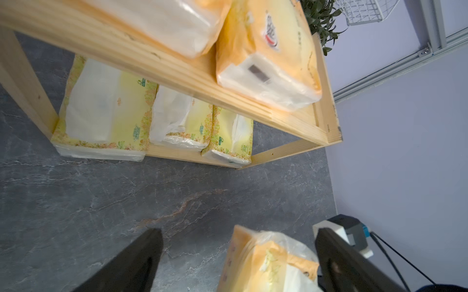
Give the distance from the end effector fingertips to the orange-yellow tissue pack at (265, 49).
(a) 18 centimeters (b) 48 centimeters (c) 29 centimeters (d) 11 centimeters
d
